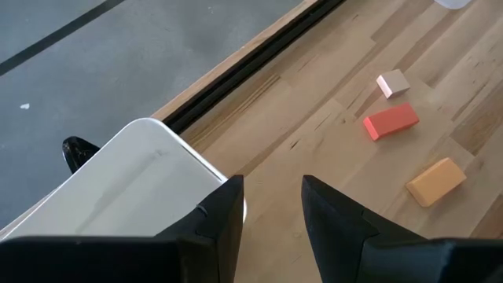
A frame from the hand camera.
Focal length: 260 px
<question>With pixel x growing to the right, is the orange block located at (397, 118)'s x-coordinate smaller or larger than the gripper's in the camera image?</question>
<answer>larger</answer>
<question>Which half of the photo should I crop off to remove the small tan cube located at (391, 81), left or right?</question>
<answer>right</answer>
